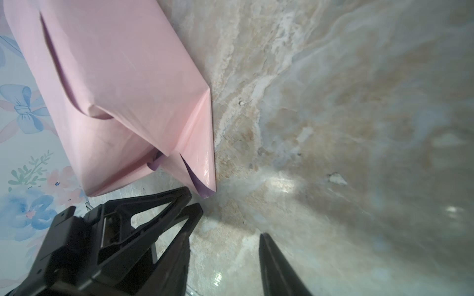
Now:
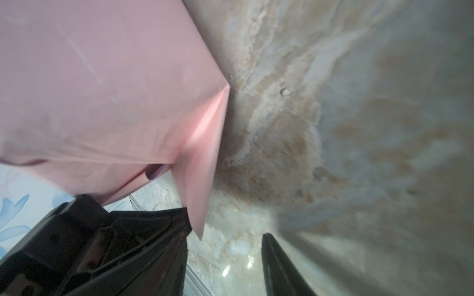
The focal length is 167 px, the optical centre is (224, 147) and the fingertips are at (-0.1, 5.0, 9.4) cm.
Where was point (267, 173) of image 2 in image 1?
[231, 156]
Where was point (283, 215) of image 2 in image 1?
[241, 185]
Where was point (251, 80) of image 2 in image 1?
[222, 95]
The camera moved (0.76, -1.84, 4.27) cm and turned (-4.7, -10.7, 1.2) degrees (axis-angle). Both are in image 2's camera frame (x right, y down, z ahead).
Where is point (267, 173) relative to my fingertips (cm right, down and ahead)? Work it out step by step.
Match in image 1: (231, 156)
Lens distortion: small
With the camera's turn undone = (231, 156) rotated by (4.7, 10.7, -1.2) degrees = (263, 142)
Parallax in y = 142 - 173 = -31 px
Pixels from centre = 142 - 147 = -5 px
Depth = (focal length · move down - pixels from centre · move ahead) / parallax = (167 · (-1.84) - (-5) · 4.27) / (-31) = (-307.28 - (-21.35)) / (-31) = -285.93 / (-31) = 9.2 cm
Right of the camera = (x - centre x) · depth / focal length = (267 - 224) · 9.2 / 167 = 2.4 cm
Down from the camera = (y - centre y) · depth / focal length = (173 - 147) · 9.2 / 167 = 1.4 cm
Offset = (right, down, depth) - fingertips = (2.4, 1.4, 9.2) - (-0.1, 5.0, 9.4) = (2.5, -3.6, -0.2) cm
If I closed now, would that point be between the fingertips? no
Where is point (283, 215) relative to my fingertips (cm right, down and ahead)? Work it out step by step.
Match in image 1: (241, 185)
Lens distortion: small
With the camera's turn undone = (241, 185) rotated by (4.7, 10.7, -1.2) degrees = (274, 171)
Parallax in y = 171 - 215 = -44 px
Pixels from centre = 171 - 147 = 24 px
Depth = (focal length · move down - pixels from centre · move ahead) / parallax = (167 · (-1.84) - 24 · 4.27) / (-44) = (-307.28 - 102.48) / (-44) = -409.76 / (-44) = 9.3 cm
Right of the camera ≈ 3.3 cm
Down from the camera ≈ 3.6 cm
Offset = (right, down, depth) - fingertips = (3.3, 3.6, 9.3) - (-0.1, 5.0, 9.4) = (3.4, -1.4, -0.1) cm
If I closed now, would that point be between the fingertips? maybe
